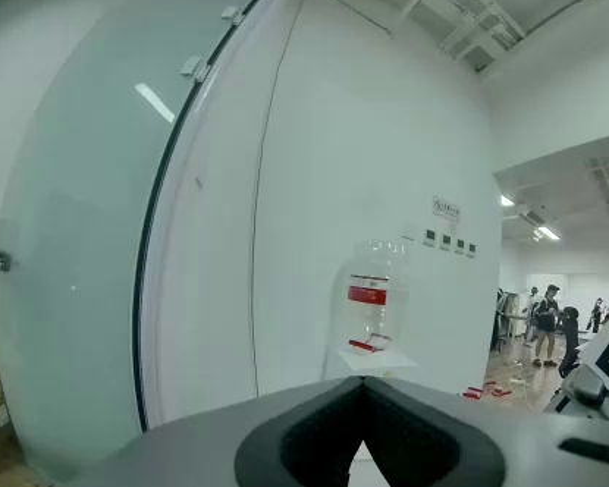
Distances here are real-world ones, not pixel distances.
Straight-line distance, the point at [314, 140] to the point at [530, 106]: 170.7 cm.
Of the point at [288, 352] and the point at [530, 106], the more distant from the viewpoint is the point at [530, 106].
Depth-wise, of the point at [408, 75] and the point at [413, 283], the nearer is the point at [413, 283].
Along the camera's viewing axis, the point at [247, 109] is 92.2 cm out.
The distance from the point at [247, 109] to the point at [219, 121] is 12.9 cm.
